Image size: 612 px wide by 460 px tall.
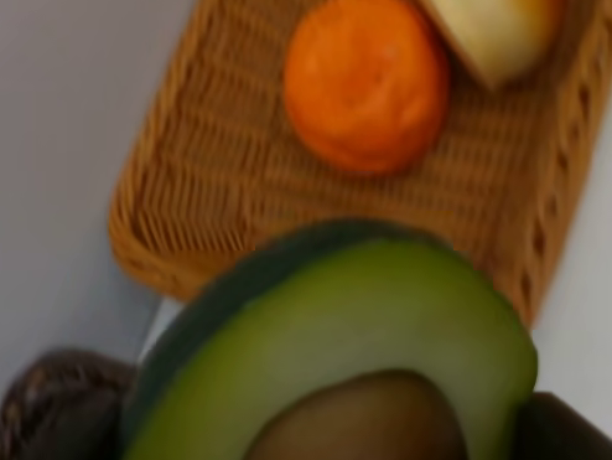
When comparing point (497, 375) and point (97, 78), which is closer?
point (497, 375)

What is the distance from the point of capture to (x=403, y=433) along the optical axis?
91mm

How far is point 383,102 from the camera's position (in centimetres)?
30.9

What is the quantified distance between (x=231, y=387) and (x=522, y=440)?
0.137 ft

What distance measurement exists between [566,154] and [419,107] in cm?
6.6

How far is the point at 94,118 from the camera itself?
0.342 m

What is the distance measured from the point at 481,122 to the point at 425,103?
0.116 ft

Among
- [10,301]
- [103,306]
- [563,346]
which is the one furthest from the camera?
[103,306]

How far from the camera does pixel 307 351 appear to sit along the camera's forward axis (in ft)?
0.287

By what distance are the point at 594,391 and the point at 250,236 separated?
0.554ft

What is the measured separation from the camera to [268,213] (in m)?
0.369

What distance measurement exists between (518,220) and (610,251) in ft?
0.130

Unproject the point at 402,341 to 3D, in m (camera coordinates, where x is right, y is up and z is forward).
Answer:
(0.012, -0.013, 0.091)

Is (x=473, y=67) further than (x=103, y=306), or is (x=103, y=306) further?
(x=103, y=306)

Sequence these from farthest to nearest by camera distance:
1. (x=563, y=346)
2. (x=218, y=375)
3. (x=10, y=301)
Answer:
(x=10, y=301), (x=563, y=346), (x=218, y=375)

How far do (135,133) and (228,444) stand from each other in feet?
0.960

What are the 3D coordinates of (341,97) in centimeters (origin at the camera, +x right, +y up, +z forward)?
(1.5, 5.5, 31.2)

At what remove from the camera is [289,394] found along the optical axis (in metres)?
0.087

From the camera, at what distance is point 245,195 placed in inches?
14.82

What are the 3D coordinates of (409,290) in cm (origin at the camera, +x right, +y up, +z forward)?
(1.3, -0.7, 9.2)

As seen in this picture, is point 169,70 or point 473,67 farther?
point 169,70

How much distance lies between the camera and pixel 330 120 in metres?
0.316

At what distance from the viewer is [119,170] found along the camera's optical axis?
1.178 feet
